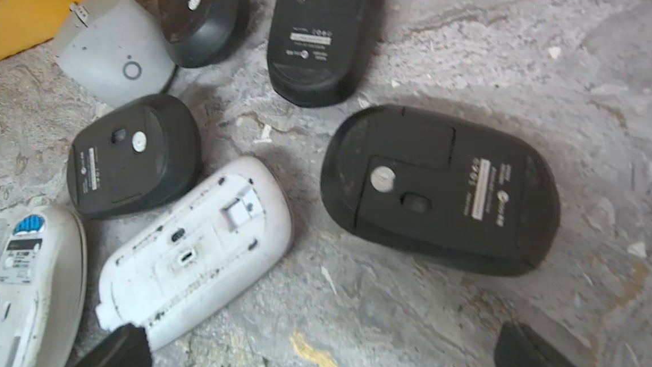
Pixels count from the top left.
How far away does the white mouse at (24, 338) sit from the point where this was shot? 19.0 cm.
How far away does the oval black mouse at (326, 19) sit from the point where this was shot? 19.8 cm.
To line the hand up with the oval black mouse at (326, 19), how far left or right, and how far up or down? Left: 0.1 cm, up: 4.6 cm.
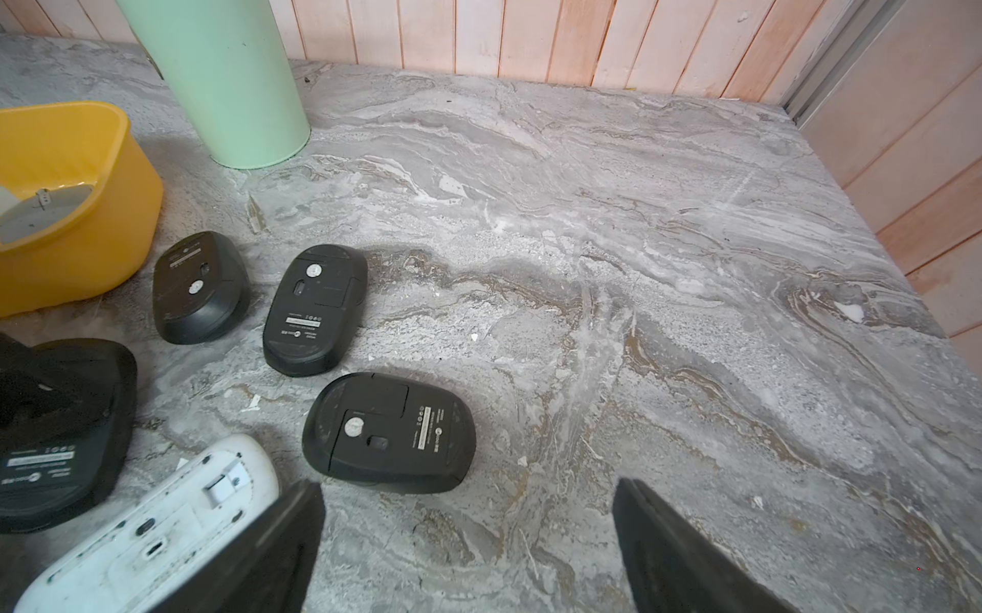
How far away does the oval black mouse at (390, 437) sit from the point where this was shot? 19.2 cm.
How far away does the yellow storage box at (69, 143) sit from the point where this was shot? 30.1 cm.
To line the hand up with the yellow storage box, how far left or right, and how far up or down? Left: 35.6 cm, up: 7.0 cm.
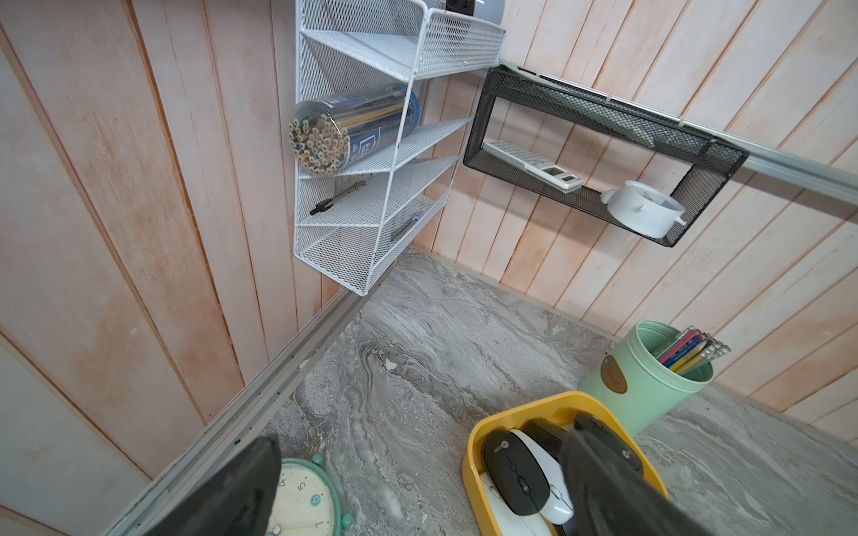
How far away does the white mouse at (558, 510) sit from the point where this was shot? 35.3 cm.
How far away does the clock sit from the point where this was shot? 32.4 cm.
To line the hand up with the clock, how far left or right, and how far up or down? Left: 12.5 cm, down: 27.2 cm.
